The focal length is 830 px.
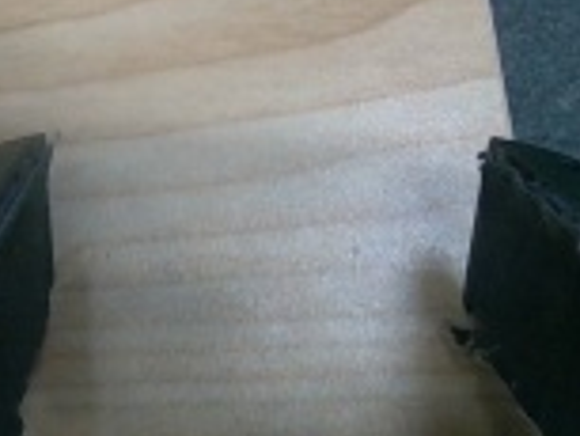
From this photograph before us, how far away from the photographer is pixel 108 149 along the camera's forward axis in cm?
11.8

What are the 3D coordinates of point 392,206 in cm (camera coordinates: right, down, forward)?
(1.4, -0.2, 11.9)

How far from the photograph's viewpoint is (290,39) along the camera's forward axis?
0.425ft

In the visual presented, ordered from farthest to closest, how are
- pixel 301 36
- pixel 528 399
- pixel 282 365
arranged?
pixel 301 36 → pixel 282 365 → pixel 528 399

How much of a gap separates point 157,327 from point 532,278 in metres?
0.047

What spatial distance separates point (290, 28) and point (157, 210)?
38 millimetres

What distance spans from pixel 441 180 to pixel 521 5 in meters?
0.827

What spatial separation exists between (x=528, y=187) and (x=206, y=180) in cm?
4.8

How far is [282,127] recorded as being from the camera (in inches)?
4.82

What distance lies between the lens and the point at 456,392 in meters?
0.108

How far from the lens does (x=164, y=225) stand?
0.113 meters

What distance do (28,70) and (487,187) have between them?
71 mm

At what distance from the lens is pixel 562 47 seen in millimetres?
870

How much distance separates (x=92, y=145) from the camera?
0.386 ft

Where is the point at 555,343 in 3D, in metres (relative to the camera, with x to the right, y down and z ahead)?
(0.024, 0.011, 0.080)

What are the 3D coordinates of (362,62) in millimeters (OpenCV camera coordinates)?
(11, -24, 129)

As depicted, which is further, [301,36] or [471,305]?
[301,36]

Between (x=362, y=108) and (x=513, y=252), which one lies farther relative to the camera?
(x=362, y=108)

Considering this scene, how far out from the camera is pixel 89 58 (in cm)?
12.4

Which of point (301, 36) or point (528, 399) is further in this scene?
point (301, 36)

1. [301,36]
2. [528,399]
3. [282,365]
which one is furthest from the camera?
[301,36]

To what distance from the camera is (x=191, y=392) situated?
0.104 m
